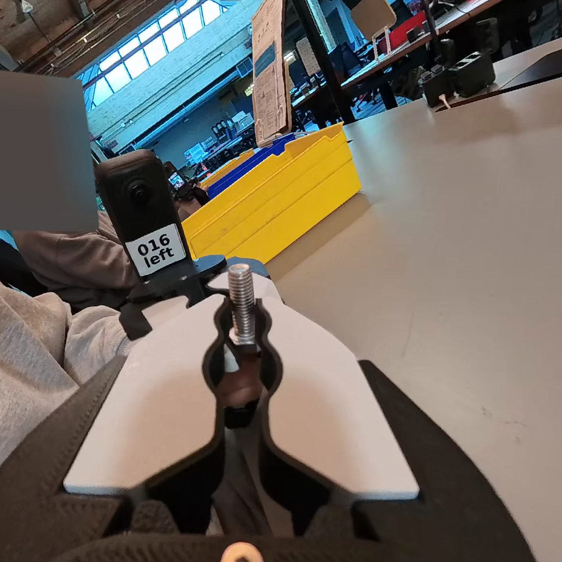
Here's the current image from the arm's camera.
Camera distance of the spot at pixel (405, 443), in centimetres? 7.3 centimetres.
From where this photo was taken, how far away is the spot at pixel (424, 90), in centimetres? 78.3 centimetres.
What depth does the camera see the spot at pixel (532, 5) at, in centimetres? 188.1 centimetres.
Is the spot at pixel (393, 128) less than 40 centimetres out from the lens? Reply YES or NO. NO.
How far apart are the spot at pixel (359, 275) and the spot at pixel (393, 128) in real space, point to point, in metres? 0.586 metres.
